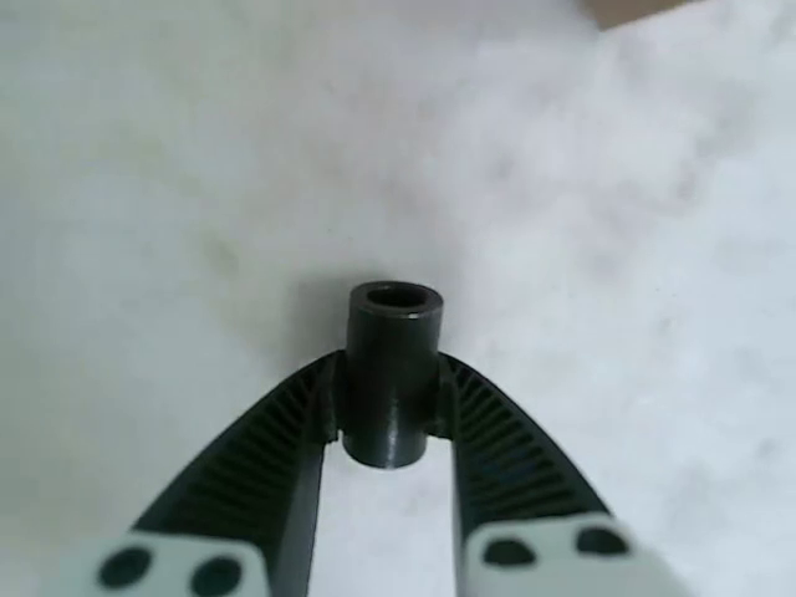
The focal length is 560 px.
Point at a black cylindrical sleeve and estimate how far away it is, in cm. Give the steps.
Position in the image: (394, 342)
Edge pixels: (384, 466), (397, 283)
Size in the image = sqrt((397 - 384)^2 + (466 - 283)^2) = 183 px
Real size: about 3.9 cm
Distance from the camera = focal length * real size / size in the image = 560 * 3.9 / 183 = 11.9 cm
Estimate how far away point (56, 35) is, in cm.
10.9
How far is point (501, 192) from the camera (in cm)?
12.1
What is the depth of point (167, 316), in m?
0.126
